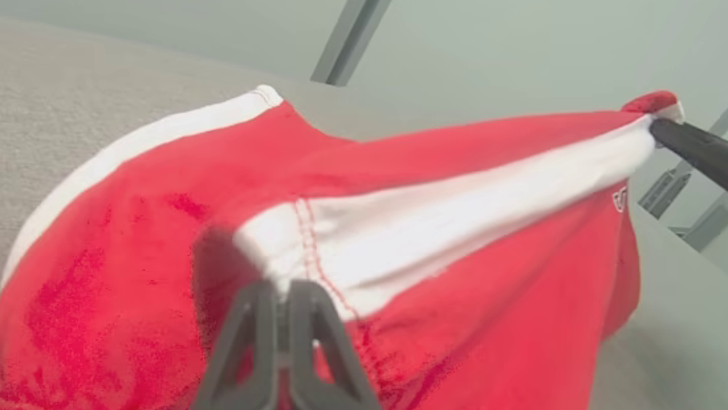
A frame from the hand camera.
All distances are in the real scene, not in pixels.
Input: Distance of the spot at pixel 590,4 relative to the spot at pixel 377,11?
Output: It comes to 36.8 cm.
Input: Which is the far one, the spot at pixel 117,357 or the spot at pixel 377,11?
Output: The spot at pixel 377,11 is farther.
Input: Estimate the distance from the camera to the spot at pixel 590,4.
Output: 101.9 cm.
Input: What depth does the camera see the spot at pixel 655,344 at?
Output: It's about 41.1 cm away.
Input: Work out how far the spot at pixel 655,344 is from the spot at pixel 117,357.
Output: approx 35.3 cm
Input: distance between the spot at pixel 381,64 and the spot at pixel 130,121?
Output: About 61.4 cm.
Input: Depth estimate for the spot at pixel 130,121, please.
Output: 31.3 cm.
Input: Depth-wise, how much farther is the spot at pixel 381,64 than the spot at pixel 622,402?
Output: About 56.2 cm.
